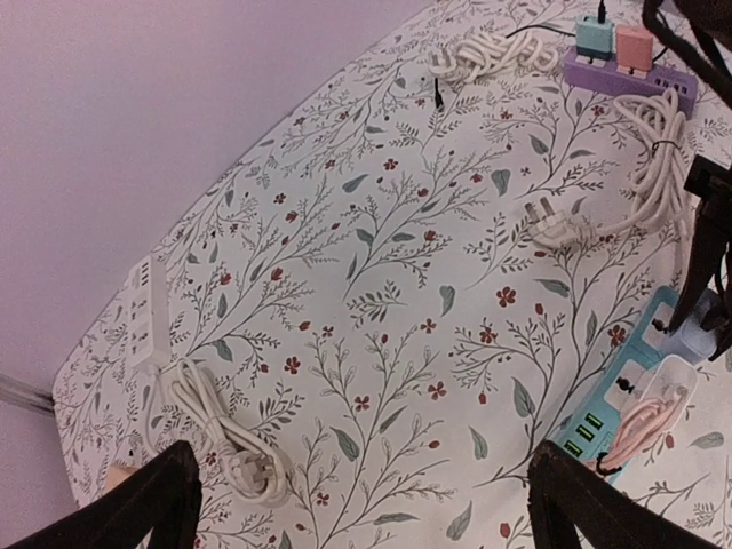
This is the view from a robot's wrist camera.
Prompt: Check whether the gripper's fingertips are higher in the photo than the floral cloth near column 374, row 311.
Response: No.

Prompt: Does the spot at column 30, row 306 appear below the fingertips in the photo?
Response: No.

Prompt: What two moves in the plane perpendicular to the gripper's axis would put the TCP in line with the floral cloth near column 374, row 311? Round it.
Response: 1 cm to the right / 9 cm down.

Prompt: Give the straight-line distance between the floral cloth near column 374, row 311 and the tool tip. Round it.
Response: 25 cm.

